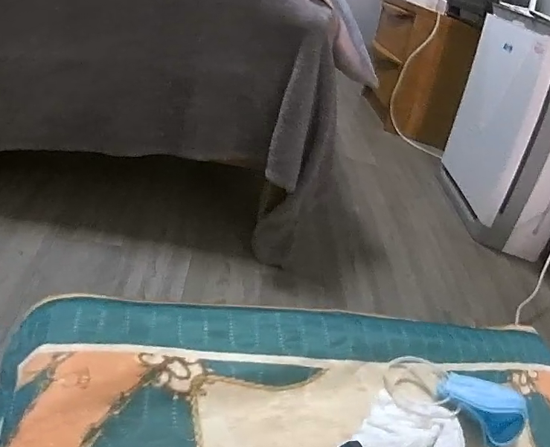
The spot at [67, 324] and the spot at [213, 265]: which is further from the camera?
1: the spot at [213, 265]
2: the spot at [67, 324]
1
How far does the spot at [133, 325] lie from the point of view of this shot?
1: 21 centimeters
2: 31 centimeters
2
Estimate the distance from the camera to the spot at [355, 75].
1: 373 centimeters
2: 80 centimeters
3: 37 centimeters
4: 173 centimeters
2
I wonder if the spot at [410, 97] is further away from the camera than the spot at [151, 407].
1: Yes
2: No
1
